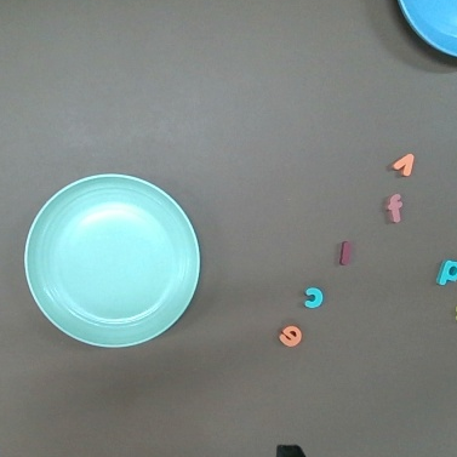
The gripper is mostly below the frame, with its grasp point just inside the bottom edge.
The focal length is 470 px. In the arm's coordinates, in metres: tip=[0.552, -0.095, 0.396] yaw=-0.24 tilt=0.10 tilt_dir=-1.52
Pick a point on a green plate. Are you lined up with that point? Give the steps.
Green plate: at (112, 261)
Spot straight below the gripper: (150, 271)
Offset right in the image ≈ -0.045 m
Offset up in the image ≈ 0.013 m
Image right, in the arm's axes = (cos(yaw), sin(yaw)) = (cos(-0.24), sin(-0.24)) = (0.971, -0.238)
Image up, in the arm's axes = (-sin(yaw), cos(yaw)) = (0.238, 0.971)
Move = offset right × image right + offset up × image up = -0.045 × (0.971, -0.238) + 0.013 × (0.238, 0.971) = (-0.041, 0.023) m
Goal = tip + move = (0.552, -0.095) + (-0.041, 0.023) = (0.511, -0.072) m
Distance to move = √((-0.041)² + 0.023²) = 0.047 m
Lined up (within 0.02 m)? 0.047 ≥ 0.02, so no
